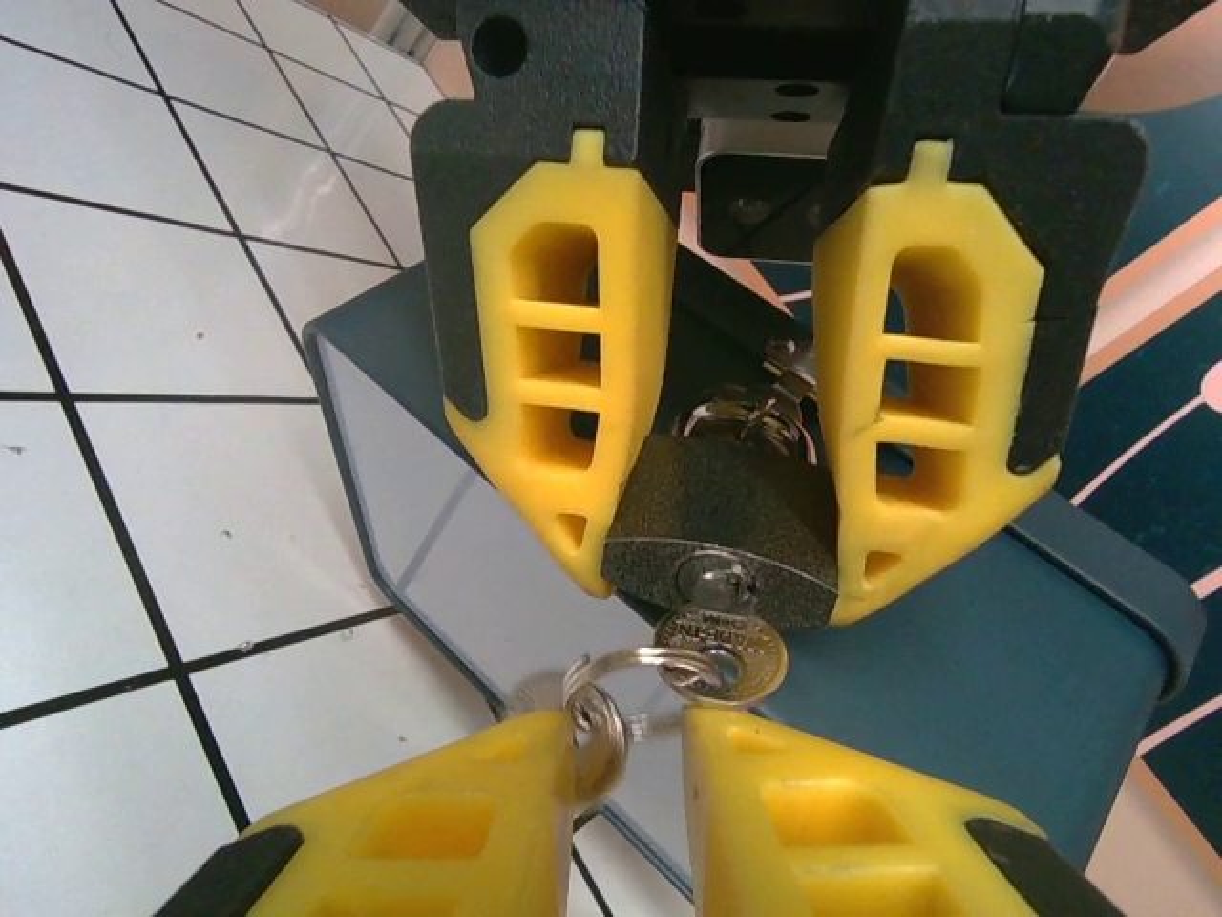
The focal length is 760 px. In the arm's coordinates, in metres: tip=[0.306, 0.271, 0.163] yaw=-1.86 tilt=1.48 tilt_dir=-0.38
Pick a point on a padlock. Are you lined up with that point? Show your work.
Padlock: pixel (722, 526)
Where the gripper would land, going straight down: (610, 756)
Offset right in the image ≈ -0.001 m
Offset up in the image ≈ 0.022 m
Image right, in the arm's axes = (cos(yaw), sin(yaw)) = (cos(-1.86), sin(-1.86)) = (-0.285, -0.958)
Image up, in the arm's axes = (-sin(yaw), cos(yaw)) = (0.958, -0.285)
Move = offset right × image right + offset up × image up = -0.001 × (-0.285, -0.958) + 0.022 × (0.958, -0.285) = (0.021, -0.005) m
New position = tip + move = (0.306, 0.271) + (0.021, -0.005) = (0.327, 0.266) m
Distance to move = √(0.021² + (-0.005)²) = 0.022 m
Lined up (within 0.02 m)? 0.022 ≥ 0.02, so no
